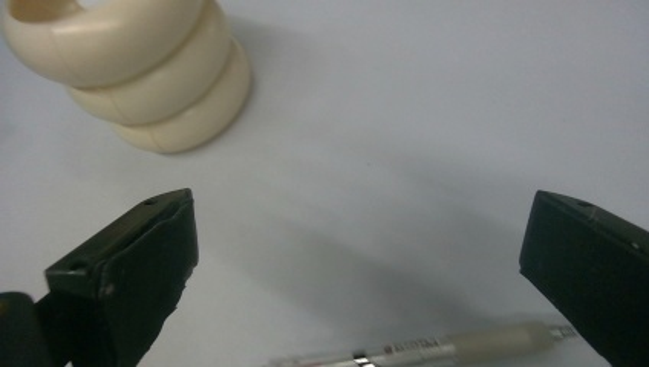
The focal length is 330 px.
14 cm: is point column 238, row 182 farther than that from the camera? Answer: Yes.
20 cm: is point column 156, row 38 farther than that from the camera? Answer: No.
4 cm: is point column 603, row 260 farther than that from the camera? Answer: Yes.
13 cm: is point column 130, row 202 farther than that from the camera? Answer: Yes.
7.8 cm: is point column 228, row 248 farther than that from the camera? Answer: Yes.
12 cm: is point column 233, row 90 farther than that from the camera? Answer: Yes.
